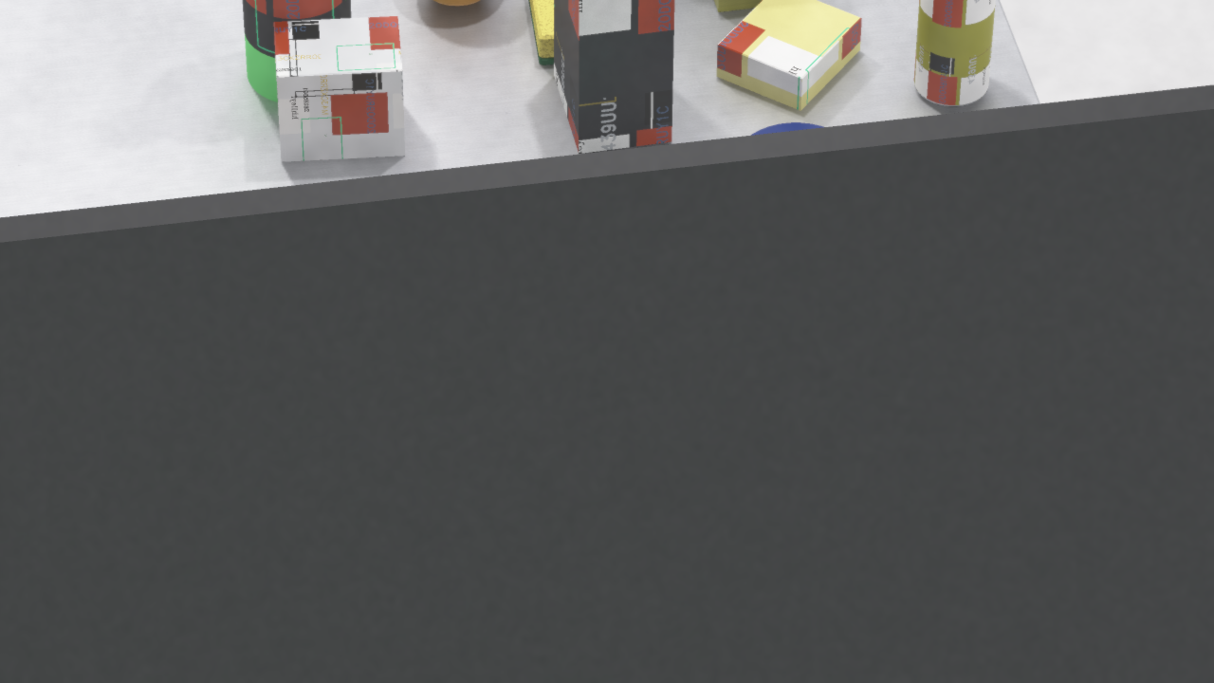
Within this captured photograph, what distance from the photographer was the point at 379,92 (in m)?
3.110

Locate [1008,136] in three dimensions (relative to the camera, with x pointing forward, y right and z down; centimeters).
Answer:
(242.1, 21.5, -11.0)

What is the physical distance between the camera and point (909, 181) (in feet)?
7.973

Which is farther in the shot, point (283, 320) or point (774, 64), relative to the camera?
point (774, 64)

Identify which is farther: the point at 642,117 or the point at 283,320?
the point at 642,117

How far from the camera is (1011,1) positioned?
458.4 centimetres

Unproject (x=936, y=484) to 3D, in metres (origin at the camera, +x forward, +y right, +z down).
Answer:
(2.589, 0.189, 0.082)

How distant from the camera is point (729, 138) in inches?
94.99

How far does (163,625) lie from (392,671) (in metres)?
0.142

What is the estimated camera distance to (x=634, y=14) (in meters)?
3.080

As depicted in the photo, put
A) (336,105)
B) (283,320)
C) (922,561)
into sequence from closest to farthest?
(283,320), (922,561), (336,105)

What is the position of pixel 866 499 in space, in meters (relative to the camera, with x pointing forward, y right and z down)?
(2.588, 0.149, 0.090)

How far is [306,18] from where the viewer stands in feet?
10.307

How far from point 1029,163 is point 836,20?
79.5cm

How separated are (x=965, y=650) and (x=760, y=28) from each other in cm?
67.0

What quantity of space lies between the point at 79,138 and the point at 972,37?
629 mm

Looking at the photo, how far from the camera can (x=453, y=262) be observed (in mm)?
2411

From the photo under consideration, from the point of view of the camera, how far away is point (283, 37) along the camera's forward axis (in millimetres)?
3125

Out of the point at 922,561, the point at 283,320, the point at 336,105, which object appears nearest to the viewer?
the point at 283,320

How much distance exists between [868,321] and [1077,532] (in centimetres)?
23.0

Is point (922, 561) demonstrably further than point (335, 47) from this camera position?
No

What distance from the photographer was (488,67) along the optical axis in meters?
3.225

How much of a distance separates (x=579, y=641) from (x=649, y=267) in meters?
0.286
